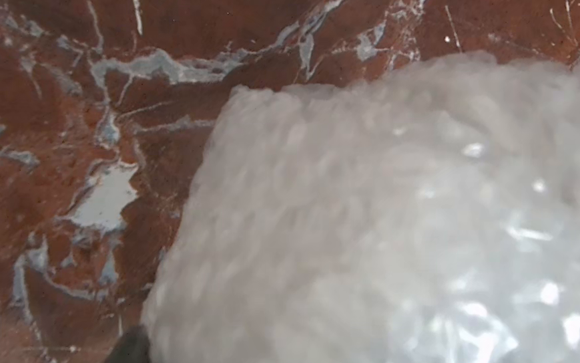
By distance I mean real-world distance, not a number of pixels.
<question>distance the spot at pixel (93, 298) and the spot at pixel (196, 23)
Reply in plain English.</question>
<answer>The distance is about 3.2 in.</answer>
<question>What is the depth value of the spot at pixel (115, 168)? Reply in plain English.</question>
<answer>Approximately 5.0 in.</answer>
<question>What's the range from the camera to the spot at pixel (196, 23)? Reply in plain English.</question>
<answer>About 5.1 in.</answer>
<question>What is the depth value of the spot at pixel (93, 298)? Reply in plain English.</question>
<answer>Roughly 5.1 in from the viewpoint.</answer>
